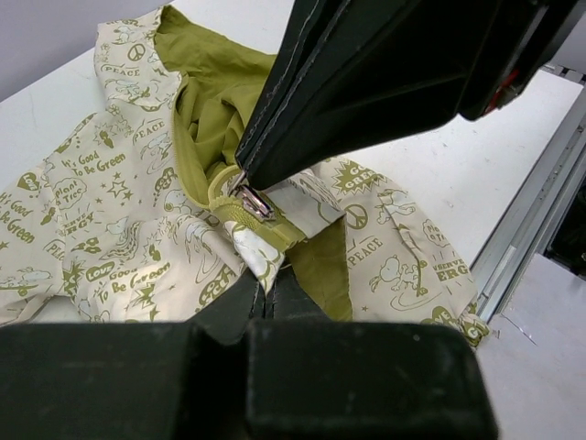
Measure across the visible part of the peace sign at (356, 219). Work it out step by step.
Real size ≈ 3.1 cm
Opposite edges: (356, 204), (356, 229)
Apparent size = 229 - 204 = 25 px
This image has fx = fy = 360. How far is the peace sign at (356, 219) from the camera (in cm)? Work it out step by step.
Depth = focal length · real size / apparent size = 360 · 3.1 / 25 = 44.6 cm
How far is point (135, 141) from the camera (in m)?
0.488
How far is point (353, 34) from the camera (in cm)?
9.4
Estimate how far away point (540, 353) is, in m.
0.346
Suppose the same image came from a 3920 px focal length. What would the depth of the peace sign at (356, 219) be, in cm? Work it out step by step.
Depth = focal length · real size / apparent size = 3920 · 3.1 / 25 = 486.1 cm
